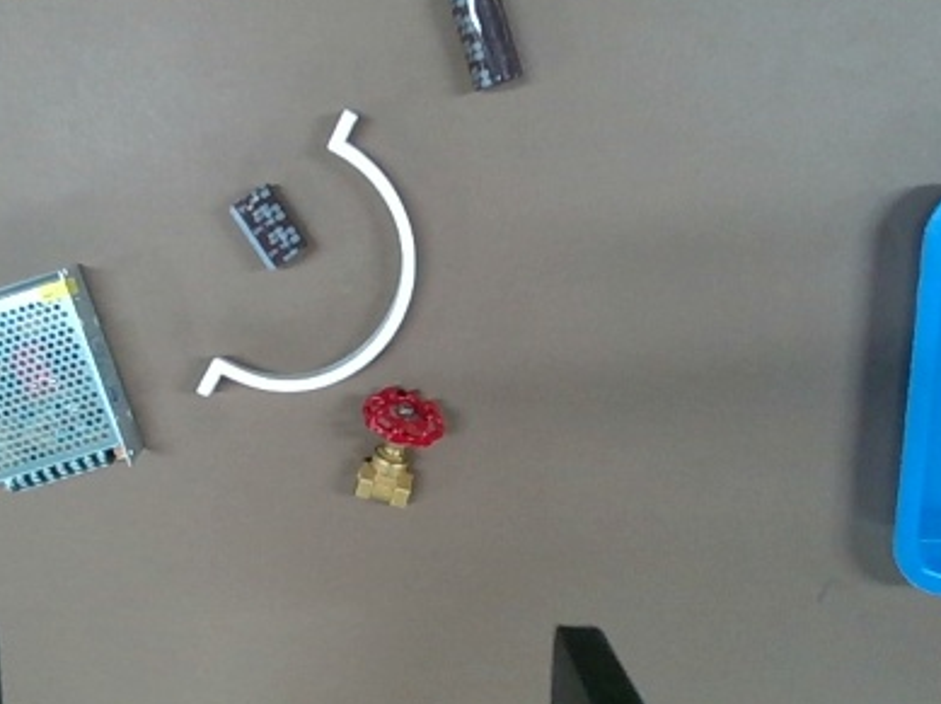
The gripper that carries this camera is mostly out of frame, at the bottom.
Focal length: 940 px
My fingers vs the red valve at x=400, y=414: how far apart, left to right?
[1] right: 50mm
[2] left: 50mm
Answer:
1
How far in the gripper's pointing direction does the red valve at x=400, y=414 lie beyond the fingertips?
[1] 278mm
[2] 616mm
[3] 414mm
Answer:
3
